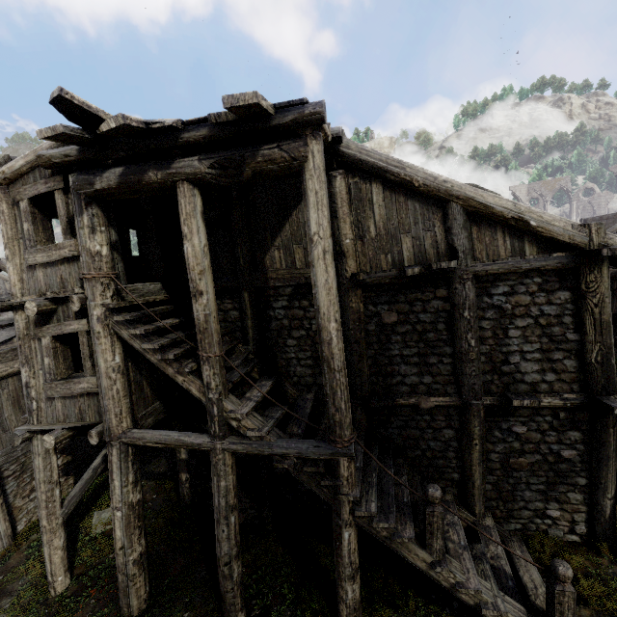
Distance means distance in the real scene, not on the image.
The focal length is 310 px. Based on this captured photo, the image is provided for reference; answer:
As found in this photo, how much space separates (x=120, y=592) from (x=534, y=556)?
8.90 metres

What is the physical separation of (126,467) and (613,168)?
8027cm

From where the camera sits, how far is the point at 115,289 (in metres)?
6.25

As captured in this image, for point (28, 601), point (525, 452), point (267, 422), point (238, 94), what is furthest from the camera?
point (28, 601)

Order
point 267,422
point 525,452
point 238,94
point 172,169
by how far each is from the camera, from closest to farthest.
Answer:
1. point 238,94
2. point 172,169
3. point 267,422
4. point 525,452

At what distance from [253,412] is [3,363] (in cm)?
902

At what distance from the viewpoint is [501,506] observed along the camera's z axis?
7.02m

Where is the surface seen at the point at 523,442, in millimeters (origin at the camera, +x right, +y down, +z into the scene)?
(4665, 2891, 6680)

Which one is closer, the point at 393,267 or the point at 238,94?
the point at 238,94

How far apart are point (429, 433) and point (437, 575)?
259cm

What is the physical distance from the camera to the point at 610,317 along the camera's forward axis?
6.01m

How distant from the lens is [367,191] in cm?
681

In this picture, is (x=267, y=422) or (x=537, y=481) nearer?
(x=267, y=422)

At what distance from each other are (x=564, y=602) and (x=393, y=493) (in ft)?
9.28

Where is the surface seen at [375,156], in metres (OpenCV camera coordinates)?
(1.42, -3.21, 6.52)

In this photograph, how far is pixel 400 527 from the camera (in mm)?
5363

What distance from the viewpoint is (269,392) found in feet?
25.9

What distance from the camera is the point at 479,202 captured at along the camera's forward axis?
625cm

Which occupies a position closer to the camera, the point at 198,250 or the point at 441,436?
the point at 198,250

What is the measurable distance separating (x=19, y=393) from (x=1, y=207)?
6540mm

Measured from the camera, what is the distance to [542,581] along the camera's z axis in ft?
19.4

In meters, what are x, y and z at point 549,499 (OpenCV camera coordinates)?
(5.32, 4.24, 6.83)

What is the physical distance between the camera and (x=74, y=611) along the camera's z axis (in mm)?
6930
